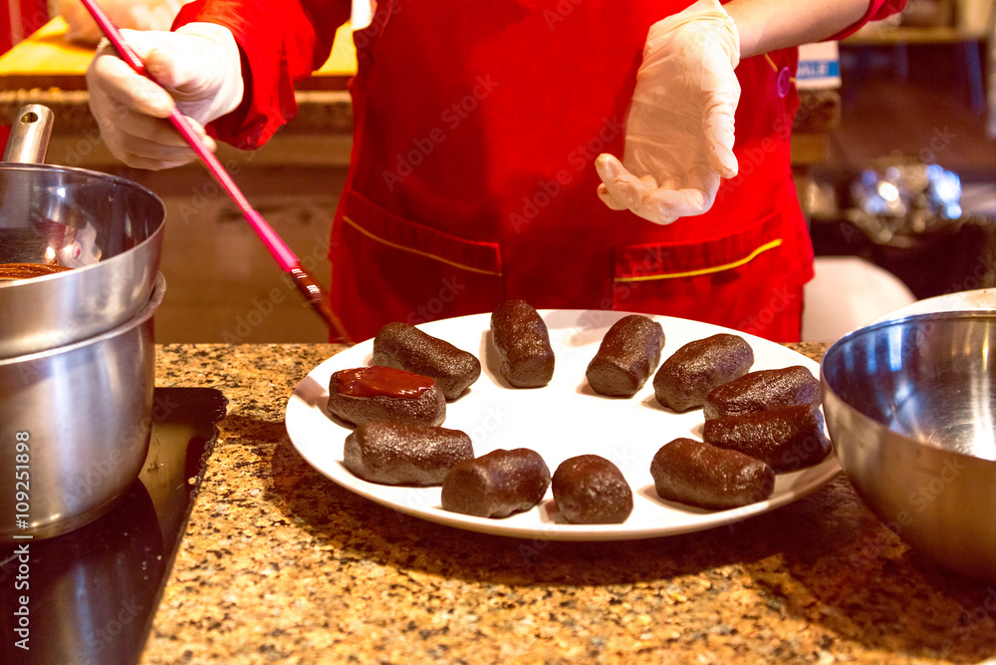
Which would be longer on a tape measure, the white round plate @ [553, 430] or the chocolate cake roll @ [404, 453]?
The white round plate.

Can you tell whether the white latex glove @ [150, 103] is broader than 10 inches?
No.

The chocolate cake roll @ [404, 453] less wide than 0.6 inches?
No.

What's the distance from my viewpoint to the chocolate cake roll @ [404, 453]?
~30.0 inches.

